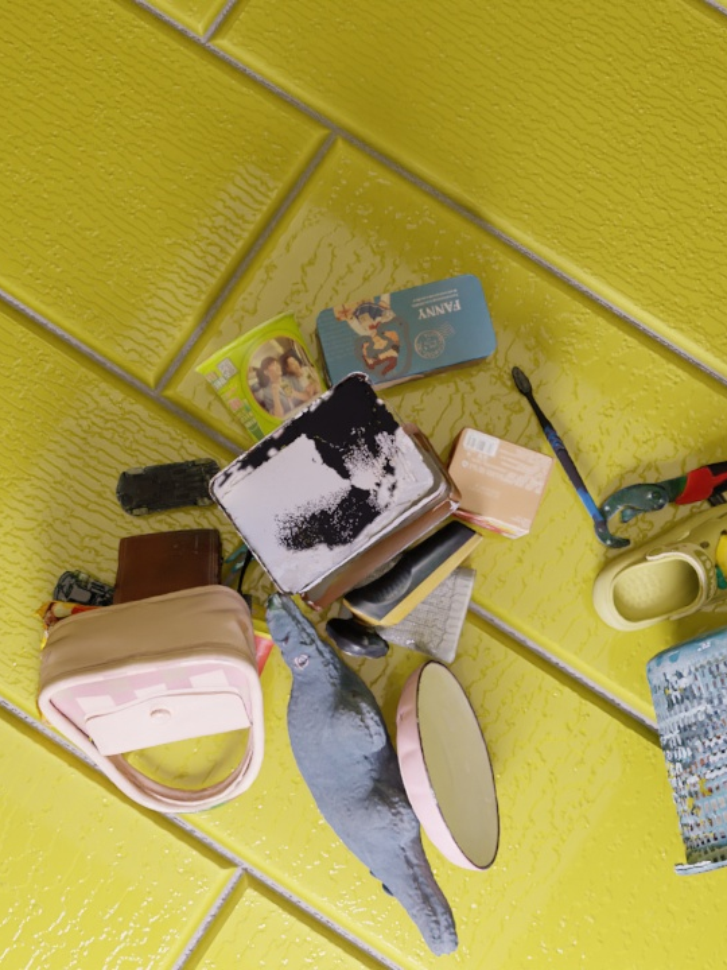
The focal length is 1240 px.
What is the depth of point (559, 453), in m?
1.225
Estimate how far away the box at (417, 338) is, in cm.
122.3
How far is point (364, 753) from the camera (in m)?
1.096
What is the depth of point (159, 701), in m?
1.085
